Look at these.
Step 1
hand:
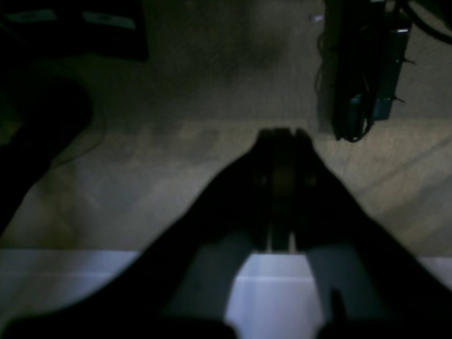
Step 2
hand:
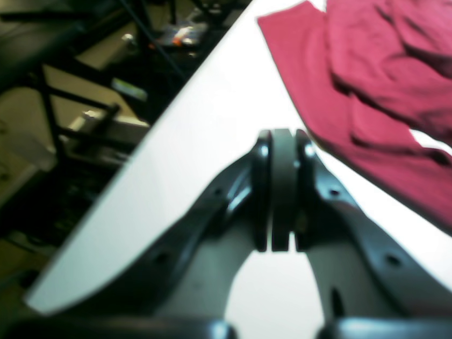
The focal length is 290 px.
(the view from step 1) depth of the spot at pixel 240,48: 58.9 centimeters
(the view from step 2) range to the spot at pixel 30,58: 49.5 centimeters
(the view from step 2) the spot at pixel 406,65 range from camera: 33.0 centimeters
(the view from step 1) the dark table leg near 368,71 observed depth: 51.2 centimeters
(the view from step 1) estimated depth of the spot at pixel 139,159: 84.8 centimeters
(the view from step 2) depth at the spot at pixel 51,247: 93.4 centimeters
